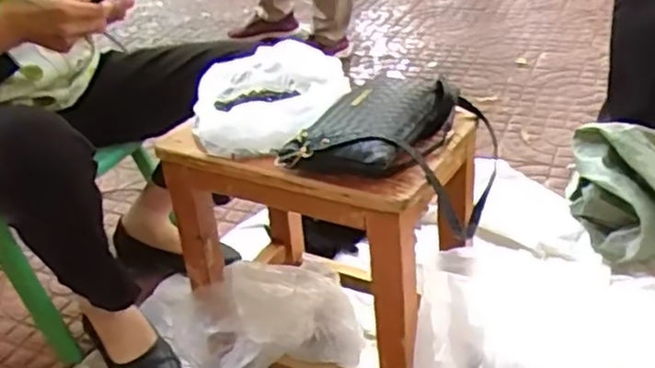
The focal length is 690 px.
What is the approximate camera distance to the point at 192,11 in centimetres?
232.8

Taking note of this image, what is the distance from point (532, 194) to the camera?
1.21 metres

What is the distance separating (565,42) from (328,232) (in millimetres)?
1049

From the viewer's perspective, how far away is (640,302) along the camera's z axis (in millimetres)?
1026

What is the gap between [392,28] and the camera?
206.2cm

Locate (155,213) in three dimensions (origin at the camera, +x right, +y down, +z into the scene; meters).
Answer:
(-0.286, 0.049, 1.150)

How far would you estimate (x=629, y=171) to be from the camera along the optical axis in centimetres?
110.1

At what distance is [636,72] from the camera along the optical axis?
1219 millimetres

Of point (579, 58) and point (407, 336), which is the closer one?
point (407, 336)

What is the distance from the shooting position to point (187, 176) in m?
0.79

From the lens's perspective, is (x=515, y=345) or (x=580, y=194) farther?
(x=580, y=194)

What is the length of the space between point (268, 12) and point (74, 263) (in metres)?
1.19

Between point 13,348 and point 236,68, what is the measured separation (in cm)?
59.0

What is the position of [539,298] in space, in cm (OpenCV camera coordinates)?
(31.9, 17.2, 104.4)

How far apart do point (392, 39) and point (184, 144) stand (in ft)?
4.29

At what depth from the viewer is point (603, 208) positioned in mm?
1114

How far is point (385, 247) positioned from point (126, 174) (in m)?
0.95

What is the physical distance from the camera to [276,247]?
1046mm

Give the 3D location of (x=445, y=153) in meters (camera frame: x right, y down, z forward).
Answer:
(0.123, -0.032, 0.723)

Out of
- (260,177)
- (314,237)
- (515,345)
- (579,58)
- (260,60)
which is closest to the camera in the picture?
(260,177)

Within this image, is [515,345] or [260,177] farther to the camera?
[515,345]

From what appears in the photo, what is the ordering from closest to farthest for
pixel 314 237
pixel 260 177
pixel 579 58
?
pixel 260 177, pixel 314 237, pixel 579 58

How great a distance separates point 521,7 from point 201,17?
999mm
